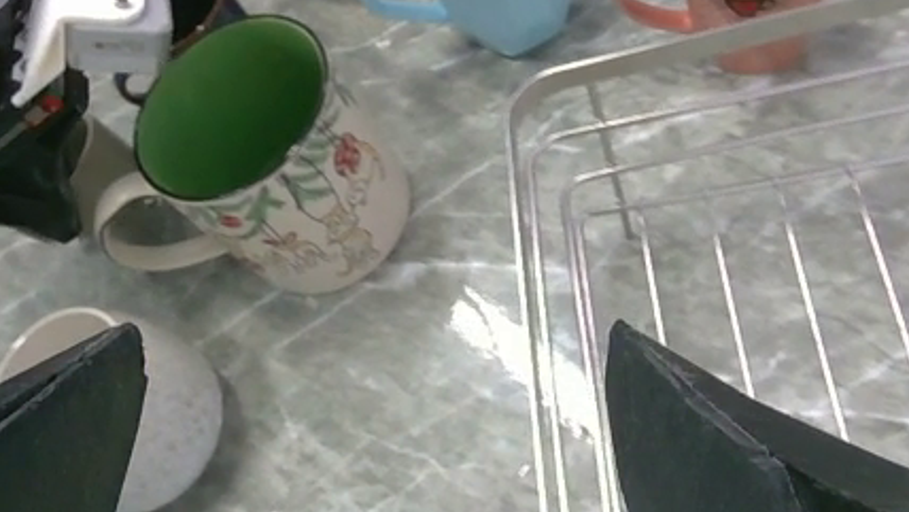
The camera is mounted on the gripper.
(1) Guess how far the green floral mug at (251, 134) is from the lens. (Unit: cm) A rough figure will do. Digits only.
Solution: 44
